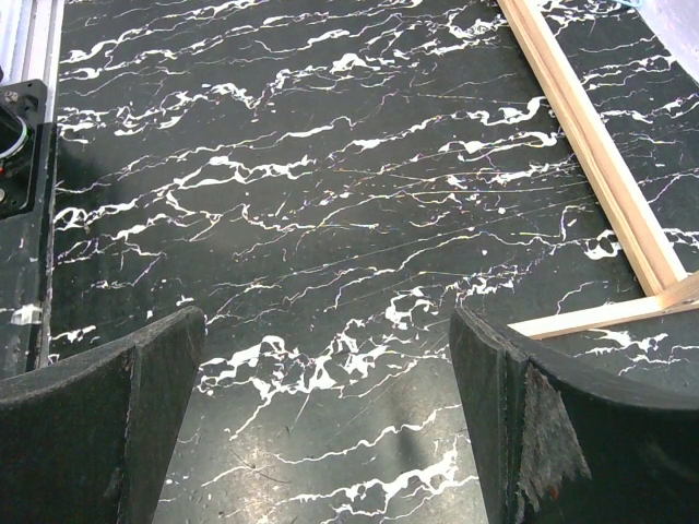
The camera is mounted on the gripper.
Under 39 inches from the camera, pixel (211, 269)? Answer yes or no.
Yes
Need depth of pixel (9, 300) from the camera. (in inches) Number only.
16.6
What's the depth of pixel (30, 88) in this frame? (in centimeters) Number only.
53.3
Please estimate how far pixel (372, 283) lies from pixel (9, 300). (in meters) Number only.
0.361
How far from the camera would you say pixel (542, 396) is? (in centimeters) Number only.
8.4
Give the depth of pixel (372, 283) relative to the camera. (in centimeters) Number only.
39.4
